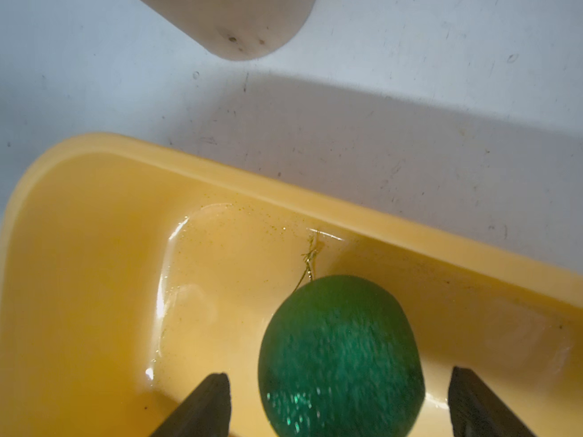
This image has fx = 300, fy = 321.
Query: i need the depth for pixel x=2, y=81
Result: 8.2 in, roughly.
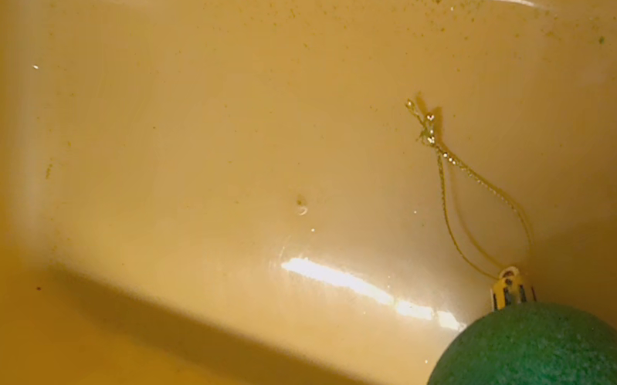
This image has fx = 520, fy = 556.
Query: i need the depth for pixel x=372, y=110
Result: 5.8 in, roughly.
